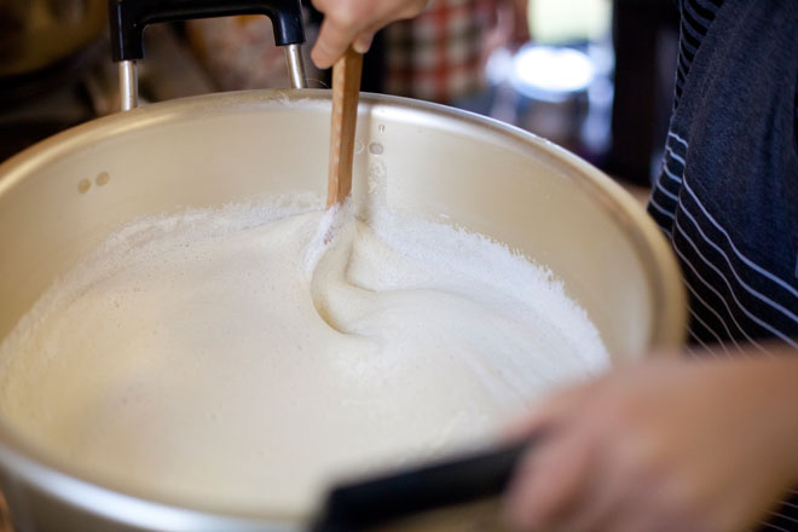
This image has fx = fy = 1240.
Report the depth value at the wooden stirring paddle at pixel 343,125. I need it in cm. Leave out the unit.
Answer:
111.2
